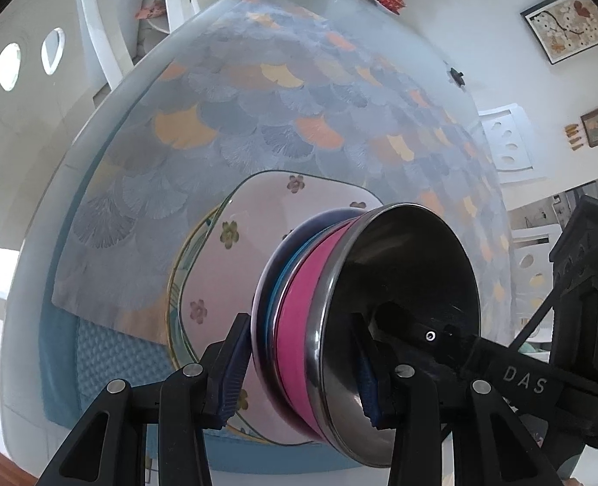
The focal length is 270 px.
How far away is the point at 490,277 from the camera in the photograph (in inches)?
16.04

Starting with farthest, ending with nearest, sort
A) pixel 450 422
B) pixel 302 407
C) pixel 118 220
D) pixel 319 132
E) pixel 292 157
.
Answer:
pixel 319 132, pixel 292 157, pixel 118 220, pixel 302 407, pixel 450 422

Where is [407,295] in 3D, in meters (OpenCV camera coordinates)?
(0.065, 0.031, 0.148)

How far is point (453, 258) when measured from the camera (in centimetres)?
13.1

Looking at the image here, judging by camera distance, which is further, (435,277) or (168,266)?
(168,266)

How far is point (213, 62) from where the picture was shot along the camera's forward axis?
0.234 m

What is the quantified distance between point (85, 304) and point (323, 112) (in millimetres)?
304

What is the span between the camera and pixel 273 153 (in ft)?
0.783

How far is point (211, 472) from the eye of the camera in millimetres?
145

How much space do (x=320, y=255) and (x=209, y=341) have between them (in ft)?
0.281

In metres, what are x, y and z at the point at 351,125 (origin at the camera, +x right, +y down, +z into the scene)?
(0.064, -0.145, 0.302)

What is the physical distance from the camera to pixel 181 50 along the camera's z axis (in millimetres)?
219

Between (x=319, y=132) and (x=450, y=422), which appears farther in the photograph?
(x=319, y=132)

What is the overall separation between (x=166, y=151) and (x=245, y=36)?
8.35 inches

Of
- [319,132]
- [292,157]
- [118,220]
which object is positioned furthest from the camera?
[319,132]

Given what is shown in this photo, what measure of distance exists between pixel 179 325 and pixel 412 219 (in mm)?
136

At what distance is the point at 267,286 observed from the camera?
0.108 meters

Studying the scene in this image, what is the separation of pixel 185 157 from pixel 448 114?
594 millimetres

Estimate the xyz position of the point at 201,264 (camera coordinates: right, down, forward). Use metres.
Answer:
(-0.056, 0.012, 0.145)

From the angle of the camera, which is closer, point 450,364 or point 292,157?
point 450,364

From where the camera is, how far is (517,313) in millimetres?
504

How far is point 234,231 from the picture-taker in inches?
6.40

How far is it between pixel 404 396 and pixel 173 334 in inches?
4.92
